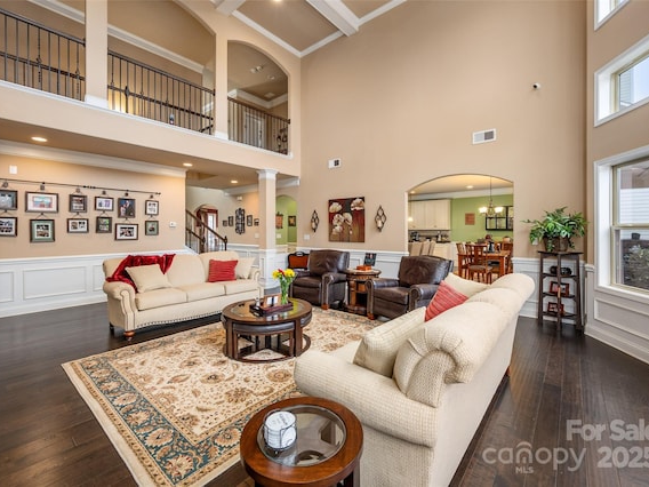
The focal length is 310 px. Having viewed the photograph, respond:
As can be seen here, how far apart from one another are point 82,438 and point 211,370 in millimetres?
1053

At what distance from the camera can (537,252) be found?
4630mm

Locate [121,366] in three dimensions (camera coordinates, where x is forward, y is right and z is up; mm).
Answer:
(2950, -1936, -1171)

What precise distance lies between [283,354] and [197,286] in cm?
201

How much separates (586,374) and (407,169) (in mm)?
4120

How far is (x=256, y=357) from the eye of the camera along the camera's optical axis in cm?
319

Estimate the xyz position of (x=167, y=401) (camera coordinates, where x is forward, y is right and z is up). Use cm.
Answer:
(236, -120, -121)

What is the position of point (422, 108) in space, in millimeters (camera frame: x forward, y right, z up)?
(5820, 1800, 2502)

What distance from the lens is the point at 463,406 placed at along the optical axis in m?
1.56

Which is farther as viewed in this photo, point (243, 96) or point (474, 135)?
point (243, 96)

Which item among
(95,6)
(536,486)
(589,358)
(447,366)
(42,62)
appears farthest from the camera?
(42,62)

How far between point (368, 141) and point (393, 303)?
3.69 metres

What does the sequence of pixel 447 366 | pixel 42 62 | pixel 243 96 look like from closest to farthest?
pixel 447 366 → pixel 42 62 → pixel 243 96

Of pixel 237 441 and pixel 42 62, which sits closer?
pixel 237 441

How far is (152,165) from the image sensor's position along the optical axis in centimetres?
638

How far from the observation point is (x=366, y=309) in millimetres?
4920

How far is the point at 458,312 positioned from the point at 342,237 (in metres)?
5.55

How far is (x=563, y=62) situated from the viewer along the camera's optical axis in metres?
4.44

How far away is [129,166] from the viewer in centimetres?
609

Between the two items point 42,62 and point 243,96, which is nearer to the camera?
point 42,62

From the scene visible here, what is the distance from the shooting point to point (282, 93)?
364 inches

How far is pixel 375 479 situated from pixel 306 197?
6669 mm

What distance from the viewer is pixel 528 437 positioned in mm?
2016
